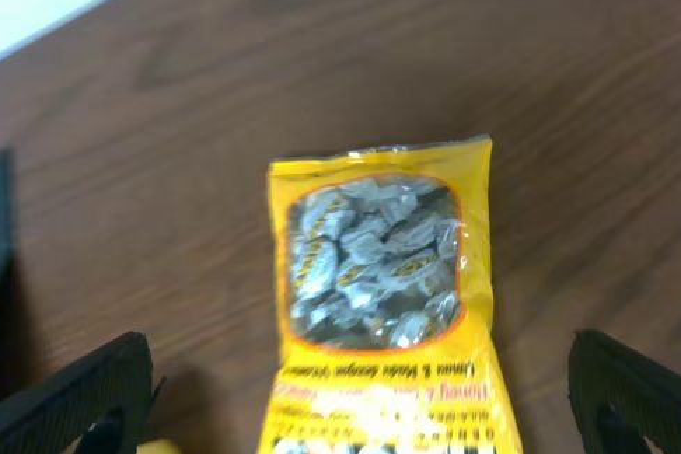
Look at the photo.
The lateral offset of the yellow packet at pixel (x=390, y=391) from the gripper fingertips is 1.4 cm to the right.
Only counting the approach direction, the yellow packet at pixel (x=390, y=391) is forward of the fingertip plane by 6.0 cm.
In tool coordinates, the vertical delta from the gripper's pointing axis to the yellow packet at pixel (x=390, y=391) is 7.1 cm down.
